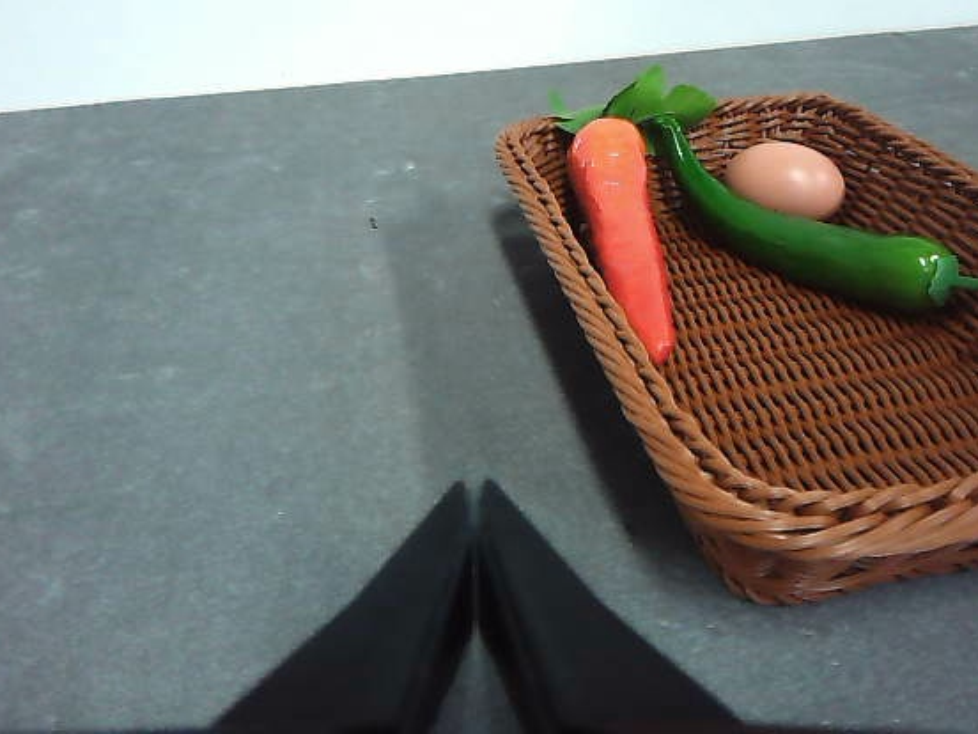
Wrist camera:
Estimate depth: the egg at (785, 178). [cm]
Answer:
40.3 centimetres
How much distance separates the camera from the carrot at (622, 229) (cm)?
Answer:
36.2 centimetres
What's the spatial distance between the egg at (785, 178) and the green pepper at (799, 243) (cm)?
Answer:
5.0 centimetres
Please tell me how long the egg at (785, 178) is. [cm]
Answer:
5.9 centimetres
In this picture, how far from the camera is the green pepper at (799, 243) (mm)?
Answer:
369 millimetres
